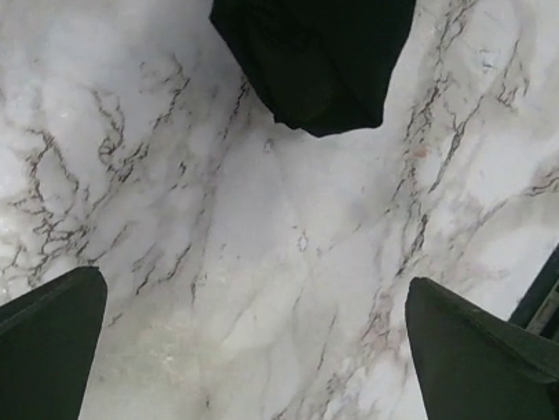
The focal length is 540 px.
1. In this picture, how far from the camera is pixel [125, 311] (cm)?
21.8
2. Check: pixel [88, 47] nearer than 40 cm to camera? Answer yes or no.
yes
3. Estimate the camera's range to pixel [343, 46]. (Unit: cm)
16.4
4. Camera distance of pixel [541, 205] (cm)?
25.9
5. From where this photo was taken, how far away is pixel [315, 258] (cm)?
23.4
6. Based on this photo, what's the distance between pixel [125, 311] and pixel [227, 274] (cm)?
4.4
